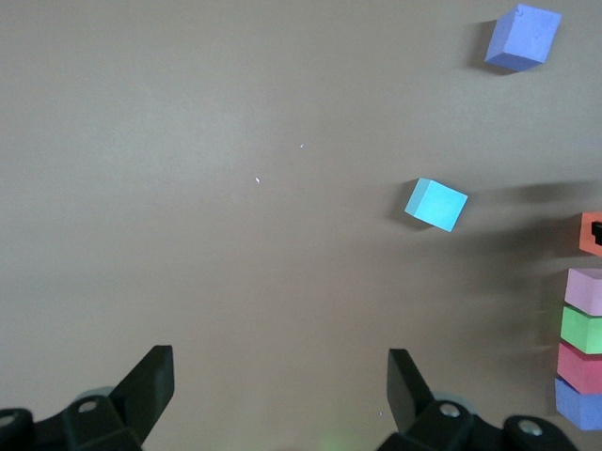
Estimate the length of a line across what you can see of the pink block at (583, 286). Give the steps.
Physical size ≈ 6.9 cm
Edge pixels: (583, 269), (583, 312)
Size in pixels = 312 - 269 = 43 px
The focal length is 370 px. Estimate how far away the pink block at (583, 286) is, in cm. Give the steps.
Distance = focal length · physical size / size in pixels = 370 · 6.9 / 43 = 59.4 cm
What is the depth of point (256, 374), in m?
0.66
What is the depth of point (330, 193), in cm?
59.4
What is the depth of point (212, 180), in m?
0.59
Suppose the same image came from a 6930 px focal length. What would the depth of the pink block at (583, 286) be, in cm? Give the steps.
Distance = focal length · physical size / size in pixels = 6930 · 6.9 / 43 = 1112.0 cm
